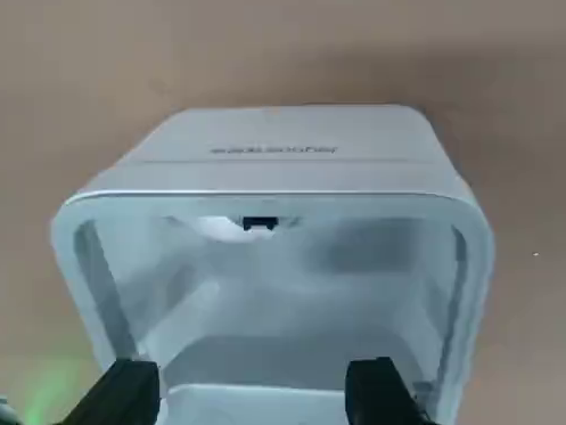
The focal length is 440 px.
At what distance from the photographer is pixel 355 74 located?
9.05 inches

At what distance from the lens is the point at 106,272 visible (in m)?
0.17

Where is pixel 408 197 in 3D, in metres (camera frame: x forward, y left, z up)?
(0.128, -0.036, 0.004)

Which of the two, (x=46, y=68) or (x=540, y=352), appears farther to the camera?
(x=540, y=352)

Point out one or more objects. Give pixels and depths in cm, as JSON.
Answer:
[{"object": "stainless steel trash bin", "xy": [270, 236], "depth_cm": 26.7}]

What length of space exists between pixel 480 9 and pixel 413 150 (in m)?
0.10

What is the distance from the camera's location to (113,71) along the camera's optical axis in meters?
0.24

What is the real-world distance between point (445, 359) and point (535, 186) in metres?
0.14

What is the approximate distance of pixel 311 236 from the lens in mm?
263

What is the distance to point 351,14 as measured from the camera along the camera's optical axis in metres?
0.22

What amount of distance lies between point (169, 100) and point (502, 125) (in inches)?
7.15

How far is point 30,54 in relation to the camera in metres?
0.24

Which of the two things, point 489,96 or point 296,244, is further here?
point 296,244

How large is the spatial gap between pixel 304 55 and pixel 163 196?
0.13m

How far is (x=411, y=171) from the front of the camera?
144 millimetres

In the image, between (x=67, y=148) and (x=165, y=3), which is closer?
(x=165, y=3)

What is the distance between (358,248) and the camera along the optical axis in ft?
0.86

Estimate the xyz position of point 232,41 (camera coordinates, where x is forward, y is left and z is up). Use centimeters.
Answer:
(22.9, 2.6, 8.8)
